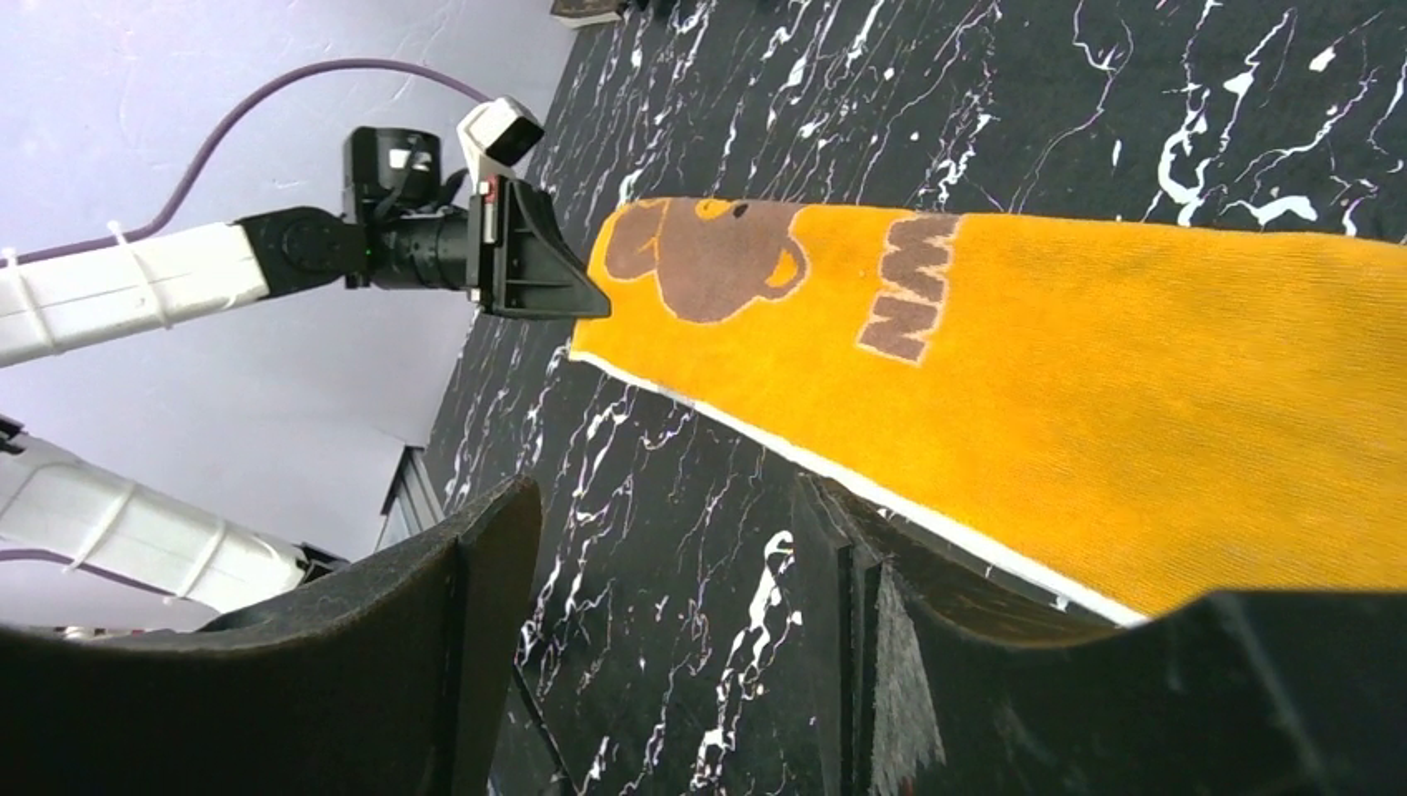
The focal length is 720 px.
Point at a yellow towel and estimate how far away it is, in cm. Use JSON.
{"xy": [1110, 388], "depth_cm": 24.2}
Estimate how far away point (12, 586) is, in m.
0.689
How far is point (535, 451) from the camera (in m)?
0.592
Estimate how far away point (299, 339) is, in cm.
76.1
